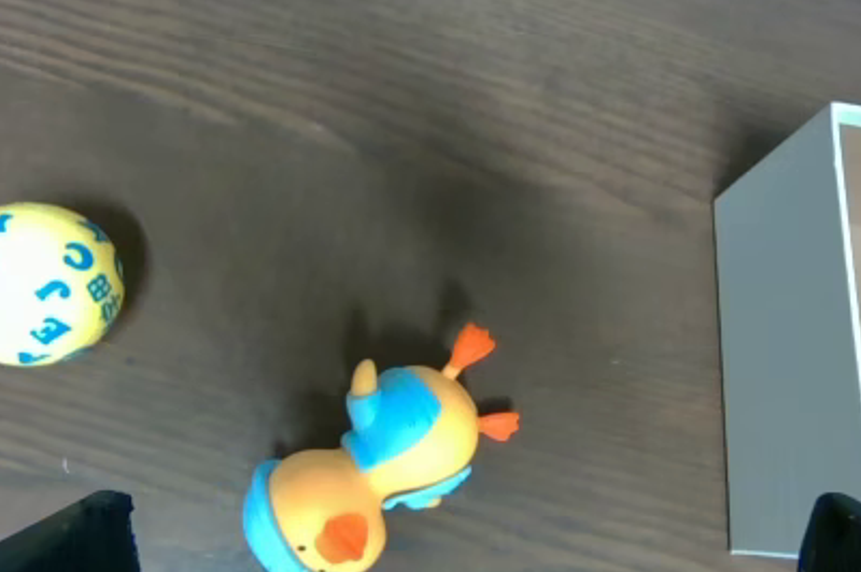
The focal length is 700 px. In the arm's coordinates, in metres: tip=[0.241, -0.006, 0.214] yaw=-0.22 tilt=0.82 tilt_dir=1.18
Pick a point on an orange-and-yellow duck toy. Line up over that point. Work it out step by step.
Orange-and-yellow duck toy: pixel (321, 491)
Going straight down, the gripper lands at: (368, 535)
Error right in the picture: about -0.019 m
Error up in the picture: about 0.015 m
Picture right, in the arm's axes = (cos(yaw), sin(yaw)) = (cos(-0.22), sin(-0.22)) = (0.976, -0.218)
Picture up, in the arm's axes = (-sin(yaw), cos(yaw)) = (0.218, 0.976)
Move = error right * picture right + error up * picture up = -0.019 * (0.976, -0.218) + 0.015 * (0.218, 0.976) = (-0.015, 0.019) m
New position = tip + move = (0.241, -0.006) + (-0.015, 0.019) = (0.226, 0.013) m
Distance to move = sqrt((-0.015)^2 + 0.019^2) = 0.024 m
Lined up before moving (within 0.02 m)? 0.024 >= 0.02, so no
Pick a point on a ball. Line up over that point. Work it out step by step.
Ball: pixel (26, 280)
Going straight down, the gripper lands at: (368, 535)
Error right in the picture: about -0.131 m
Error up in the picture: about 0.085 m
Picture right, in the arm's axes = (cos(yaw), sin(yaw)) = (cos(-0.22), sin(-0.22)) = (0.976, -0.218)
Picture up, in the arm's axes = (-sin(yaw), cos(yaw)) = (0.218, 0.976)
Move = error right * picture right + error up * picture up = -0.131 * (0.976, -0.218) + 0.085 * (0.218, 0.976) = (-0.109, 0.112) m
New position = tip + move = (0.241, -0.006) + (-0.109, 0.112) = (0.132, 0.106) m
Distance to move = sqrt((-0.109)^2 + 0.112^2) = 0.156 m
Lined up before moving (within 0.02 m)? 0.156 >= 0.02, so no
